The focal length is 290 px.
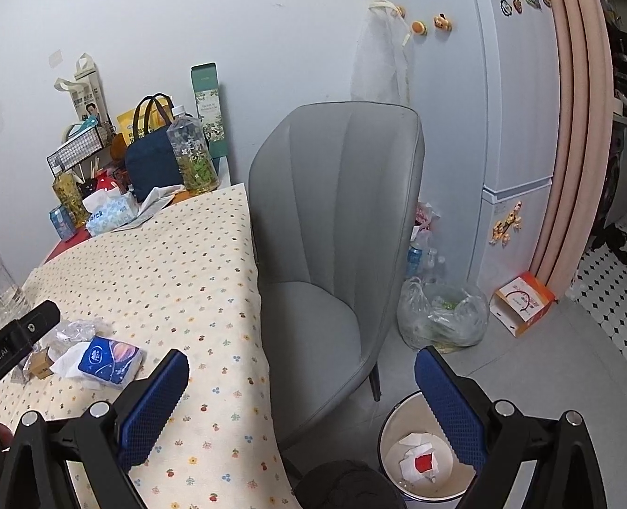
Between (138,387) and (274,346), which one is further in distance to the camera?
(274,346)

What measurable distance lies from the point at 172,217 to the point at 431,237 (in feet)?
3.399

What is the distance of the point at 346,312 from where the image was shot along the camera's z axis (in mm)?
695

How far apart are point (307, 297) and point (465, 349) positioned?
71.7 centimetres

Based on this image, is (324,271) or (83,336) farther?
(324,271)

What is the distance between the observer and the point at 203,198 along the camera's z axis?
623 millimetres

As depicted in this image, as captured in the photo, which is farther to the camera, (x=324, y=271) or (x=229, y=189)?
(x=324, y=271)

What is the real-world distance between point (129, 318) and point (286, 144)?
53.8cm

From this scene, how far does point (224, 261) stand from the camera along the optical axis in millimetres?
416

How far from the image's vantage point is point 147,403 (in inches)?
2.65

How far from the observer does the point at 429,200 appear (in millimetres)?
1136

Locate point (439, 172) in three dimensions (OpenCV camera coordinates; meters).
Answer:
(0.490, -0.321, 1.004)

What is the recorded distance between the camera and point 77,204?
730 millimetres

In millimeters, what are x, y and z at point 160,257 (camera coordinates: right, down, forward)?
(-269, 3, 458)

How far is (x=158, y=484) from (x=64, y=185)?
0.973 meters

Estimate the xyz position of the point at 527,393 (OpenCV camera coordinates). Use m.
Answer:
(0.819, 0.507, 0.761)

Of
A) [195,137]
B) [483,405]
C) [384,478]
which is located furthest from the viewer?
[195,137]

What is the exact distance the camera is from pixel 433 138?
0.959 m

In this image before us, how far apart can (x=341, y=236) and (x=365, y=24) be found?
94.1cm

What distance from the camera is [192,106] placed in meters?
0.905

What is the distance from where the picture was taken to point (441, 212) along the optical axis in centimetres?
108.9

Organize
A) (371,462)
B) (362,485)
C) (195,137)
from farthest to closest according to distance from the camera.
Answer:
(371,462), (195,137), (362,485)

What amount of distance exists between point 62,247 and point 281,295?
0.732m
